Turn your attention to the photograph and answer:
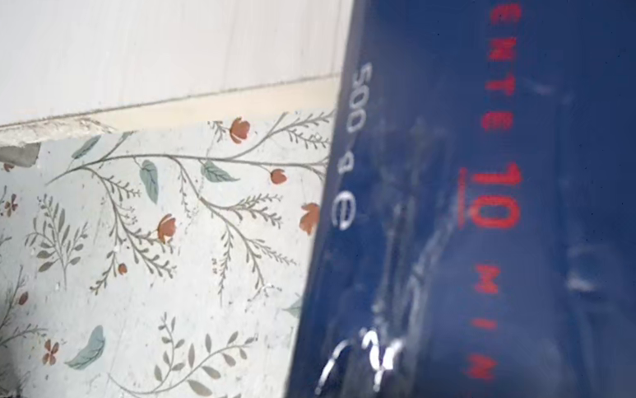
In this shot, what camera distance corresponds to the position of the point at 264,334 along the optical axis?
8.22 inches

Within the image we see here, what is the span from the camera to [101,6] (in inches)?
7.77

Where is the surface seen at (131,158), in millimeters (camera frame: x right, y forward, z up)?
(-89, 275, 18)

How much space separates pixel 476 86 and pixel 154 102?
0.118 metres

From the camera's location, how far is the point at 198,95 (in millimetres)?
161

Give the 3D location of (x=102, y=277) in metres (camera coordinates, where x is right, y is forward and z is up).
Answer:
(-0.100, 0.266, -0.035)

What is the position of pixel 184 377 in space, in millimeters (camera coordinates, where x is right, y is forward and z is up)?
(-53, 225, -68)

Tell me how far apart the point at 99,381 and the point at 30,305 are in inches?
2.72

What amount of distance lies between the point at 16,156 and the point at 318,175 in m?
0.196

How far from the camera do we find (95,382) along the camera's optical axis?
9.96 inches

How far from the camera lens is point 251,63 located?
0.151m

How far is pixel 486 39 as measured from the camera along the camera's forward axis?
0.078 m

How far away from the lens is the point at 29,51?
21.7 cm

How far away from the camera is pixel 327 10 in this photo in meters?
0.141

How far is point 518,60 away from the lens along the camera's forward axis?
0.246ft
